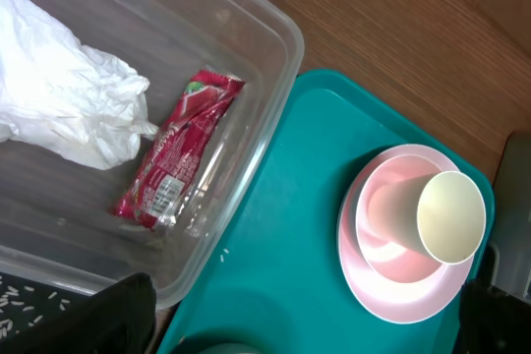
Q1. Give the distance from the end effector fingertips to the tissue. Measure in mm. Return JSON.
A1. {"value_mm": 205}

